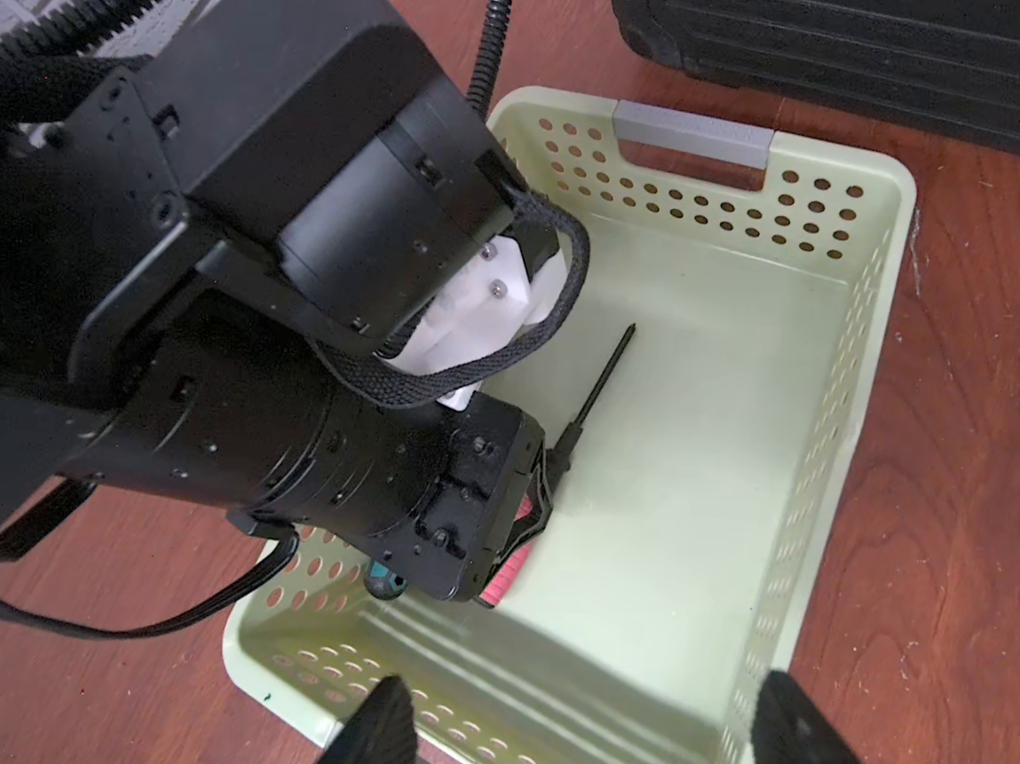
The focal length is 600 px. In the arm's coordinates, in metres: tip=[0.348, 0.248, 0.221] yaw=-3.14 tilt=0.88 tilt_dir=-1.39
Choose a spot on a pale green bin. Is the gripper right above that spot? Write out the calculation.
Pale green bin: pixel (589, 691)
Spot straight below the gripper: (687, 668)
Error right in the image ≈ -0.047 m
Error up in the image ≈ -0.010 m
Image right, in the arm's axes = (cos(yaw), sin(yaw)) = (cos(-3.14), sin(-3.14)) = (-1.000, -0.002)
Image up, in the arm's axes = (-sin(yaw), cos(yaw)) = (0.002, -1.000)
Move = error right × image right + error up × image up = -0.047 × (-1.000, -0.002) + (-0.010) × (0.002, -1.000) = (0.047, 0.010) m
Goal = tip + move = (0.348, 0.248) + (0.047, 0.010) = (0.395, 0.258) m
Length of the move = √(0.047² + 0.010²) = 0.048 m
Lined up (within 0.02 m)? 0.048 ≥ 0.02, so no
